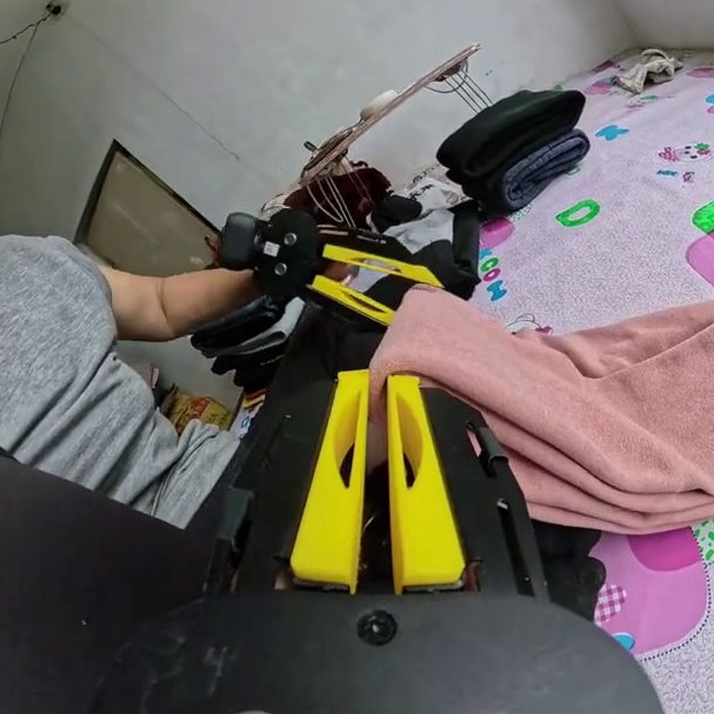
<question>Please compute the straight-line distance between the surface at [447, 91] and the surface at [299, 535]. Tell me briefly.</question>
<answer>Estimated: 1496 mm.</answer>
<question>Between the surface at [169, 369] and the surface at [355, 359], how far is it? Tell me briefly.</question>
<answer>Around 2601 mm, point to point.</answer>
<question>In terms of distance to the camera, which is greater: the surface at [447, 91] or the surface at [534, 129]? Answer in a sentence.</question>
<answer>The surface at [447, 91] is further.</answer>
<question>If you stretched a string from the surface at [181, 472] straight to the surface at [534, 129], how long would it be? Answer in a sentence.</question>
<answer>That's roughly 897 mm.</answer>
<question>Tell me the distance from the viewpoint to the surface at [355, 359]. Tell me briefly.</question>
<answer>Approximately 466 mm.</answer>
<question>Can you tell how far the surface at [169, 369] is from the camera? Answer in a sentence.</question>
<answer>It's roughly 2537 mm from the lens.</answer>
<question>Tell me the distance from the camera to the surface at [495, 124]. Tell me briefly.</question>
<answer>Depth: 586 mm.</answer>
